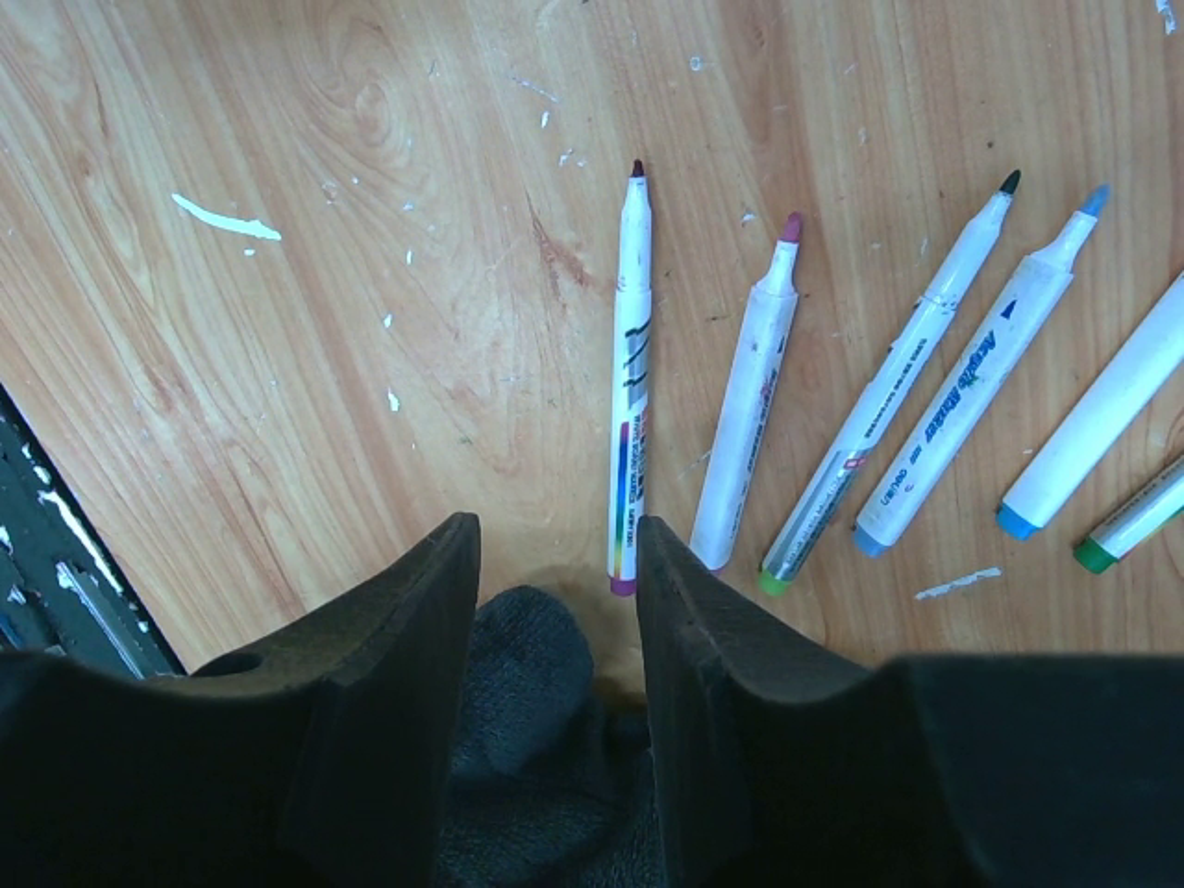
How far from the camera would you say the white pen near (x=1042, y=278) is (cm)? Approximately 18 cm
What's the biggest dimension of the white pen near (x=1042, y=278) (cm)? Approximately 11 cm
